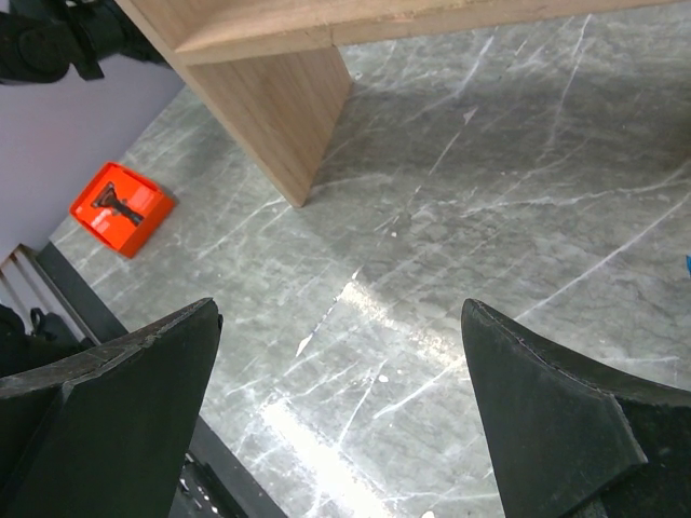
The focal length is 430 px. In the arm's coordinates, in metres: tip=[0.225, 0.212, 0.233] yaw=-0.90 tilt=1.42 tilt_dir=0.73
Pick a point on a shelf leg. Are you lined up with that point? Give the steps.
Shelf leg: pixel (270, 108)
Spot straight below the gripper: (458, 418)
Gap right in the picture ≈ -0.129 m
Gap up in the picture ≈ 0.281 m
Picture right, in the arm's axes = (cos(yaw), sin(yaw)) = (cos(-0.90), sin(-0.90)) = (0.622, -0.783)
Picture up, in the arm's axes = (-sin(yaw), cos(yaw)) = (0.783, 0.622)
Move = gap right × picture right + gap up × picture up = -0.129 × (0.622, -0.783) + 0.281 × (0.783, 0.622) = (0.140, 0.276) m
Goal = tip + move = (0.225, 0.212) + (0.140, 0.276) = (0.365, 0.488) m
Distance to move = √(0.140² + 0.276²) = 0.309 m
Lined up (within 0.02 m)? 0.309 ≥ 0.02, so no
